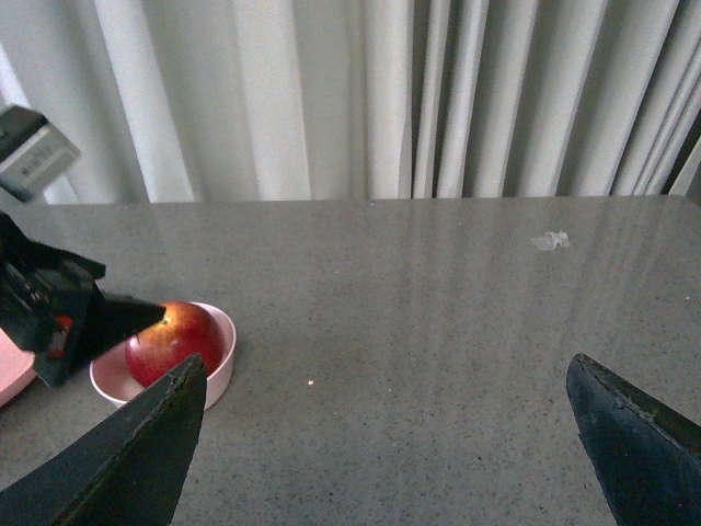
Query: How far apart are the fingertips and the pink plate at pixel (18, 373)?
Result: 44.5cm
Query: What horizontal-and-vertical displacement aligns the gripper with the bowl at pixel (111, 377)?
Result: left: 20.5cm, down: 18.6cm
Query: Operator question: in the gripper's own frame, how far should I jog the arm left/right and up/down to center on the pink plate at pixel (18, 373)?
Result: left: 31.9cm, down: 21.6cm
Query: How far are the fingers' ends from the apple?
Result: 28.0cm
